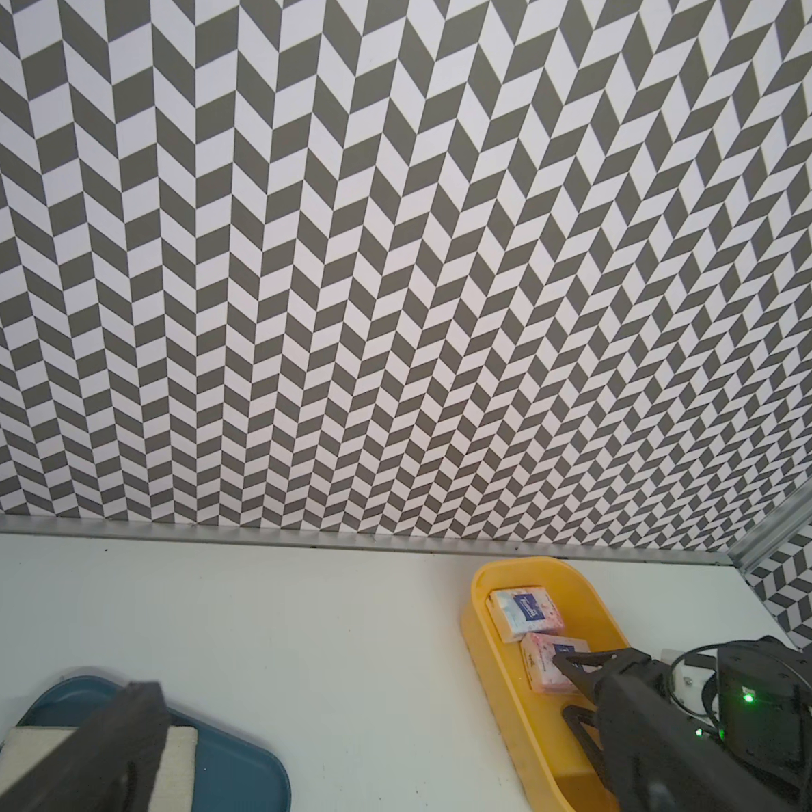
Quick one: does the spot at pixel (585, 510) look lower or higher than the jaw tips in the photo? higher
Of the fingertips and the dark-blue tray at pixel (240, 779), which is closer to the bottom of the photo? the dark-blue tray at pixel (240, 779)
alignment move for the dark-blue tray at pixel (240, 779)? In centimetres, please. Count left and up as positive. [8.9, -33.6]
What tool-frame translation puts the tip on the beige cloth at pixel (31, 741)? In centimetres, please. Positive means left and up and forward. [24.4, -27.8, 14.6]
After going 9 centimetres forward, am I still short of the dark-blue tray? yes
